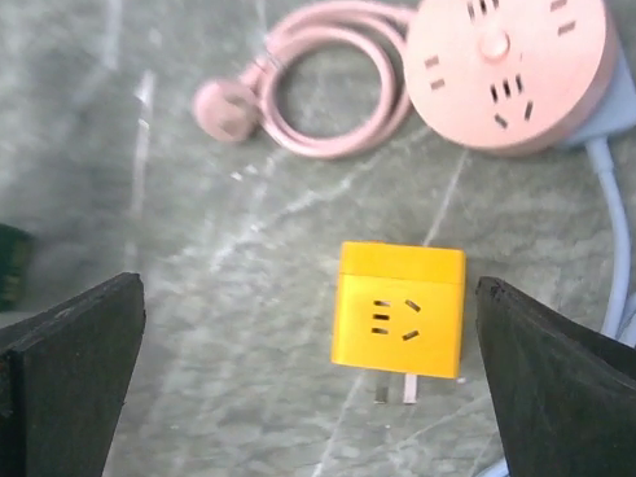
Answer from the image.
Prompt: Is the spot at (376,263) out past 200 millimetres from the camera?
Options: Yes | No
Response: Yes

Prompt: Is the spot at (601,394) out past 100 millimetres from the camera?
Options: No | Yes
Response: No

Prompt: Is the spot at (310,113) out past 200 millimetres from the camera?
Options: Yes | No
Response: Yes

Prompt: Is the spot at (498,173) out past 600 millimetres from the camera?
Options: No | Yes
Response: No

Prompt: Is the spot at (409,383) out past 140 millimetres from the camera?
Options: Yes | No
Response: Yes

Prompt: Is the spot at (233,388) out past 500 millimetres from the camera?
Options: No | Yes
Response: No

